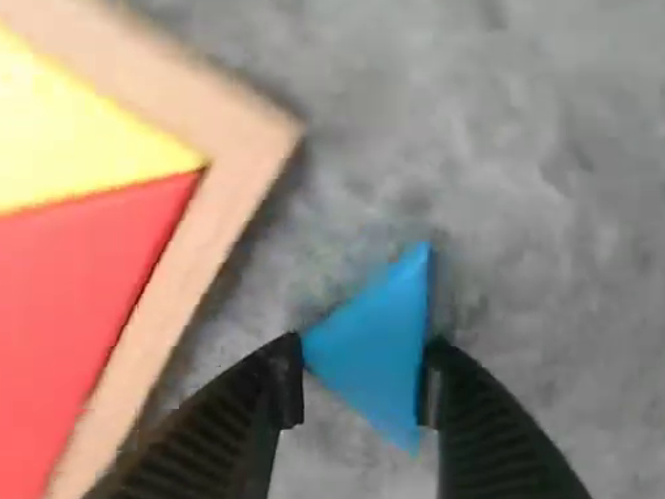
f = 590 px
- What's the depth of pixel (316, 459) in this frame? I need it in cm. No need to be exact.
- ~13 centimeters.
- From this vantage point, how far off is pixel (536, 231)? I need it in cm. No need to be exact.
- ~10 centimeters.
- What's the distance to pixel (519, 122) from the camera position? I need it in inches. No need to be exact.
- ~4 inches.
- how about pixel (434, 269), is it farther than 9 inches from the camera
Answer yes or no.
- No.
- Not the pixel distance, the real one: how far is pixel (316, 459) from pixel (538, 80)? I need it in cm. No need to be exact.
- ~9 centimeters.
